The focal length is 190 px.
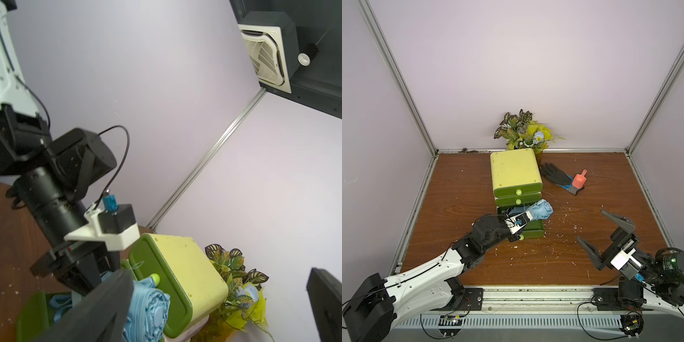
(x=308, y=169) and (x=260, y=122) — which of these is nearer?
(x=308, y=169)

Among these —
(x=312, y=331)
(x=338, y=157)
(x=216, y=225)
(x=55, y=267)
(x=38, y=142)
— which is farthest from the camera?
(x=216, y=225)

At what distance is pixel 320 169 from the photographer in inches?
23.85

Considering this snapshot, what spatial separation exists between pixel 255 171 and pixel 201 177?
29.2 cm

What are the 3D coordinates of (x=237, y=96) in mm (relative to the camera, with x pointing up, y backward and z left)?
(353, -922, -339)

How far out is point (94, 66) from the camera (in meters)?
0.66

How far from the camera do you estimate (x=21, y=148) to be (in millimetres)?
309

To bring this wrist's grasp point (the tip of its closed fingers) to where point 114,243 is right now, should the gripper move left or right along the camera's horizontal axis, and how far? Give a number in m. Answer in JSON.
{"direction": "left", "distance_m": 0.088}

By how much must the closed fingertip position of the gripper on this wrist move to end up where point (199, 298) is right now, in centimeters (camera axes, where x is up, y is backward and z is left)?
(-19.3, -29.7, -3.9)

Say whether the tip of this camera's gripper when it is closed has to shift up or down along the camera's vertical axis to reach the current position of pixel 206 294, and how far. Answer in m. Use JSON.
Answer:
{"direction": "down", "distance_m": 0.205}

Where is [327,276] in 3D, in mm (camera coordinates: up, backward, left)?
(-41, -68, -65)

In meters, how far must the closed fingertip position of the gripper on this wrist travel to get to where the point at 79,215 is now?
0.28

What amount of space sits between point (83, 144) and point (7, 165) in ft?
0.30

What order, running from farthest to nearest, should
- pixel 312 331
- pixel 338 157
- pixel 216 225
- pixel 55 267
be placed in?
1. pixel 216 225
2. pixel 338 157
3. pixel 312 331
4. pixel 55 267

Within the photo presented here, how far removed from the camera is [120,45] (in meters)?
0.66

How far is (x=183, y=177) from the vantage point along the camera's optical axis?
1.04m

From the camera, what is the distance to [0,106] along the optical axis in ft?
1.01

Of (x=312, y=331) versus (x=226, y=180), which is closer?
(x=312, y=331)

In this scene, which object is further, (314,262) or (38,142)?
(314,262)

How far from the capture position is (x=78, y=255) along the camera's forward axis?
0.944 ft

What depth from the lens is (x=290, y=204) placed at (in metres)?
0.64

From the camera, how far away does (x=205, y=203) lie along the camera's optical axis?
913 mm

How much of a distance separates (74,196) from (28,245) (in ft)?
1.15

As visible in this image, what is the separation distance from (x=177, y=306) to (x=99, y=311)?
1.123 ft

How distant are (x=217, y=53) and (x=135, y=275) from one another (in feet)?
2.63

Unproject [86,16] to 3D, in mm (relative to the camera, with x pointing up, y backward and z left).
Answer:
(404, -602, 226)

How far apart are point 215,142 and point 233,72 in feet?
1.08
